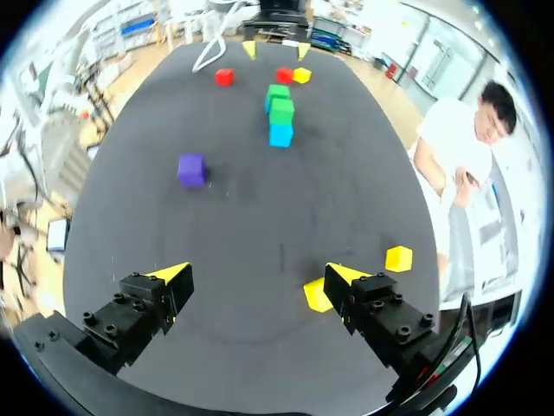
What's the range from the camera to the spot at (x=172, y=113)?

28.4 cm

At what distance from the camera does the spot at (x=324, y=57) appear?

51.6 cm

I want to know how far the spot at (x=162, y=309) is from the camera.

6.2 cm

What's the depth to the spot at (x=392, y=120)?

179.0 cm

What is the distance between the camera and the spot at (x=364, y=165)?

28.7 cm

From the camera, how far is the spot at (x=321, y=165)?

27.1 cm

